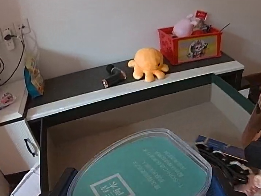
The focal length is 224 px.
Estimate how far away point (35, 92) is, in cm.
107.8
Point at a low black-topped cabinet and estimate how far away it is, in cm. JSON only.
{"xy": [131, 84], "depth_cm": 108.4}
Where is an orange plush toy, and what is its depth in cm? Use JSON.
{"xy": [147, 61], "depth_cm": 108.6}
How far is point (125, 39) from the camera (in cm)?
128.3
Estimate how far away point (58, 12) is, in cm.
108.0
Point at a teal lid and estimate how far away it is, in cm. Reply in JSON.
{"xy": [138, 183], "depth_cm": 10.0}
